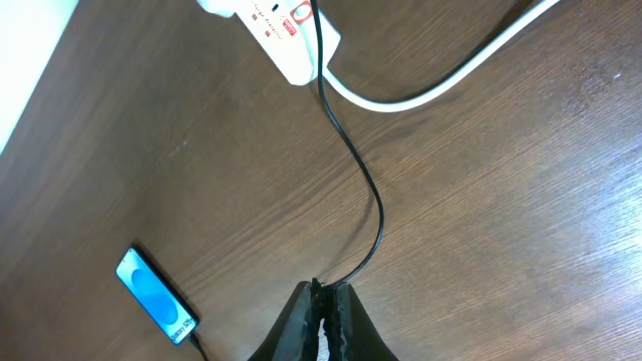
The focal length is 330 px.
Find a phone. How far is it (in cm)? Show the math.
Pixel: (150, 287)
Endpoints: (124, 256), (189, 334)
Apparent size = sqrt((189 - 124)^2 + (334 - 256)^2) = 102 px
True size: about 15.8 cm
Depth = focal length * true size / apparent size = 330 * 15.8 / 102 = 51.1 cm
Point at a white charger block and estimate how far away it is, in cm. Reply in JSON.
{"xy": [277, 20], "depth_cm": 32.1}
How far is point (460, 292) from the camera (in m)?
0.33
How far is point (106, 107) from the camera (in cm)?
47.0
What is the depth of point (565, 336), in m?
0.30
